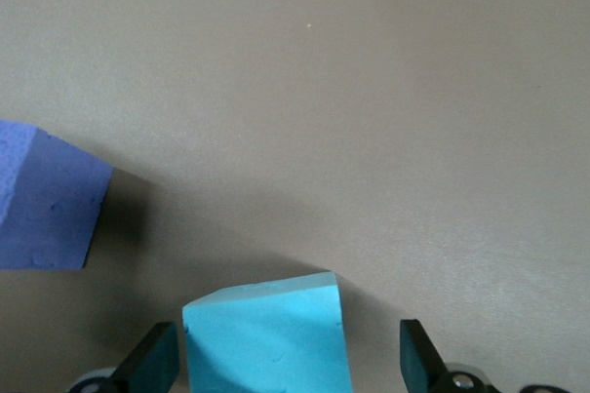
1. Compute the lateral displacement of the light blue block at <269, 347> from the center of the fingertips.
left: 0.6 cm
